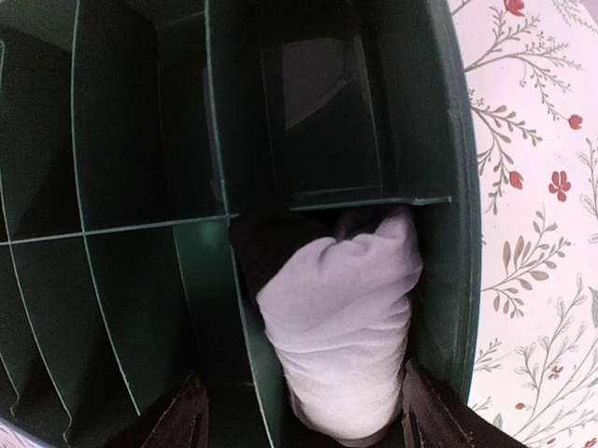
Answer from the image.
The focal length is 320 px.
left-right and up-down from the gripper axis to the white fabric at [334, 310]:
right: 0.8 cm and up: 3.1 cm
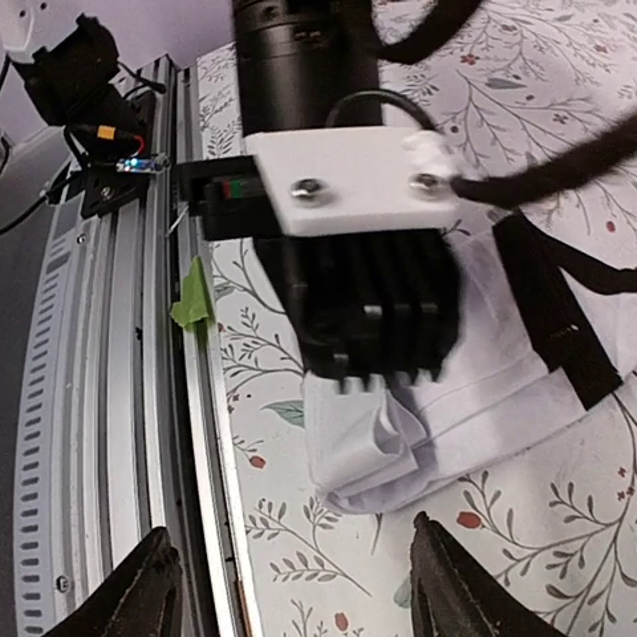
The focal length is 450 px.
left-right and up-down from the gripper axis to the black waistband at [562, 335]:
right: 11.5 cm and up: 0.8 cm
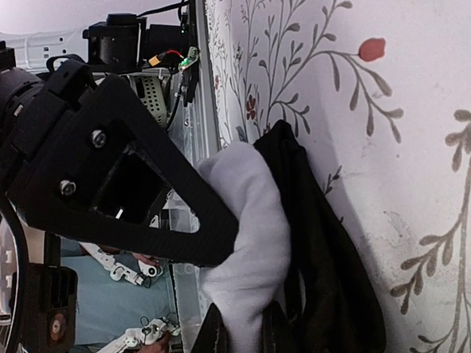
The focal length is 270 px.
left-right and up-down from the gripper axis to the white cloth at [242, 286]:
left: 0.1 cm and up: 2.2 cm
